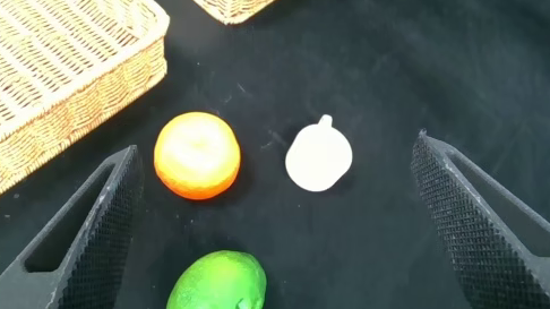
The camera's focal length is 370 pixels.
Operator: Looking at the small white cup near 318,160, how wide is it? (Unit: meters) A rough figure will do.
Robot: It measures about 0.06m.
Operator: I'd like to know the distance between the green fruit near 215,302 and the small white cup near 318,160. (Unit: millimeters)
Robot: Roughly 155mm.
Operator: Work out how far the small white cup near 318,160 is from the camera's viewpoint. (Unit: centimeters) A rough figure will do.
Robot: Somewhere near 33cm.
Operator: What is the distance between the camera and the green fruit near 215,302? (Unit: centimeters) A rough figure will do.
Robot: The camera is 24cm from the green fruit near 215,302.
